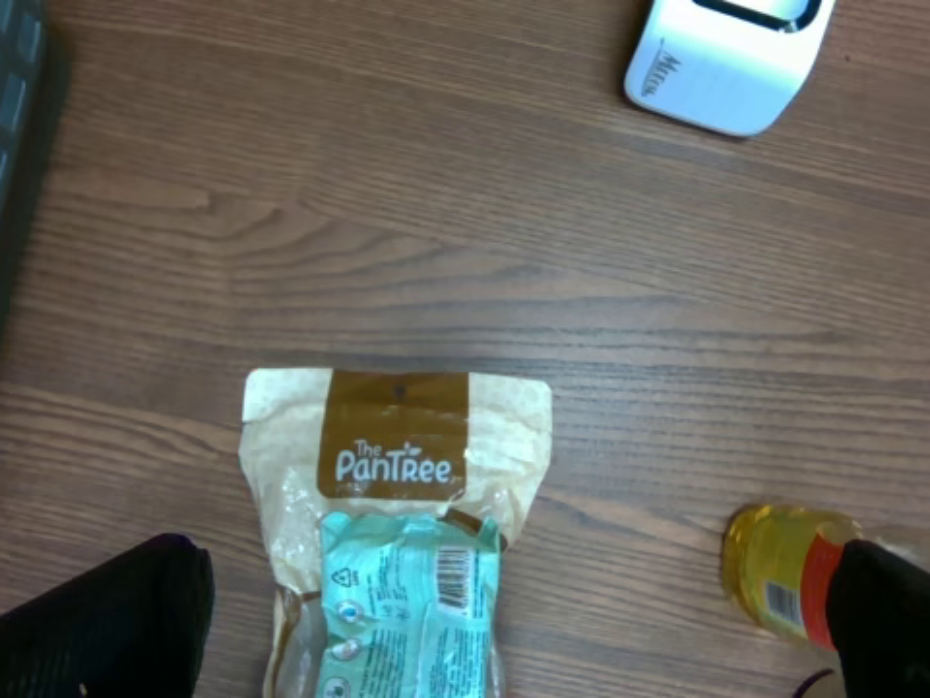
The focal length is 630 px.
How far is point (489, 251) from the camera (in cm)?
35.5
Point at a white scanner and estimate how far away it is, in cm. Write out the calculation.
Position in the image: (727, 51)
Opposite edges: (628, 68), (810, 68)
Apparent size = 810 - 628 = 182 px
Real size: about 9.3 cm
Distance from the camera = focal length * real size / apparent size = 630 * 9.3 / 182 = 32.2 cm
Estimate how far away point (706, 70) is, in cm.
33.2
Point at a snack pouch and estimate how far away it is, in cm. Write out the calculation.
Position in the image: (378, 452)
Opposite edges: (262, 533), (520, 533)
Apparent size = 520 - 262 = 258 px
Real size: about 12.2 cm
Distance from the camera = focal length * real size / apparent size = 630 * 12.2 / 258 = 29.8 cm
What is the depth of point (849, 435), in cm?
35.8
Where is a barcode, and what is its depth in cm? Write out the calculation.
Position in the image: (452, 555)
Opposite edges: (454, 547), (454, 613)
Apparent size = 613 - 547 = 66 px
Real size: about 2.7 cm
Distance from the camera = focal length * real size / apparent size = 630 * 2.7 / 66 = 25.8 cm
